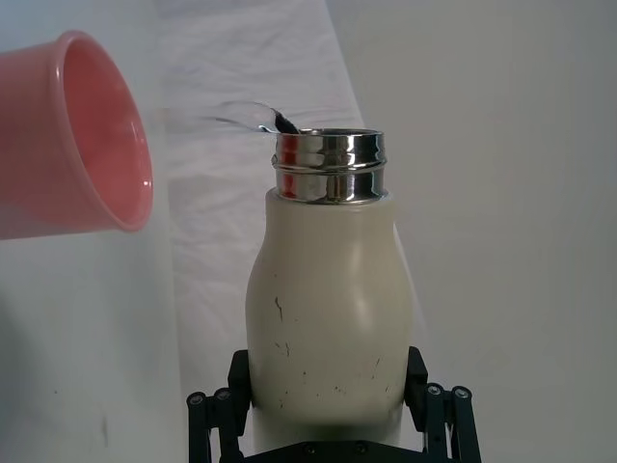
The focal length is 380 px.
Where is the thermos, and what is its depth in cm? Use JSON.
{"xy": [328, 328], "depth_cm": 13.9}
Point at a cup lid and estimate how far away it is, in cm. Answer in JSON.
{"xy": [67, 136], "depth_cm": 10.1}
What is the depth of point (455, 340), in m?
0.737
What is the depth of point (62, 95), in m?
0.101
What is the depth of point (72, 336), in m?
0.226
